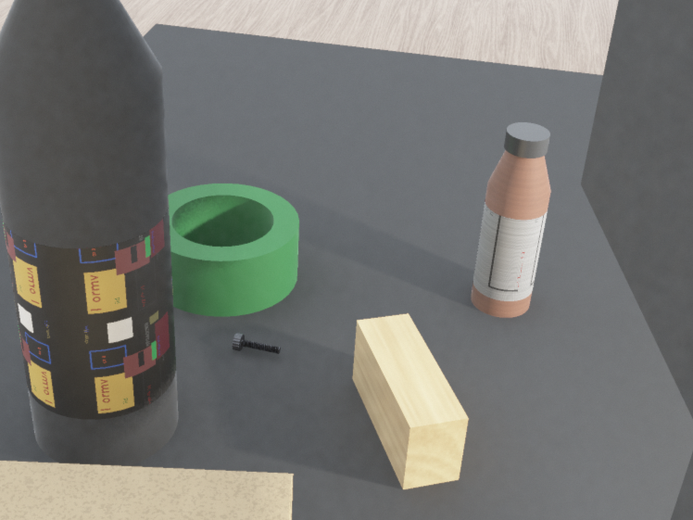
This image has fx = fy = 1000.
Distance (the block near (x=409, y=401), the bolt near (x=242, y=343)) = 0.154 m
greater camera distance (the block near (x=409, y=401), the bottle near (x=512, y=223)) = the bottle
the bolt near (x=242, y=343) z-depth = 0.692 m
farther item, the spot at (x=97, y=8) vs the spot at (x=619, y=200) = the spot at (x=619, y=200)
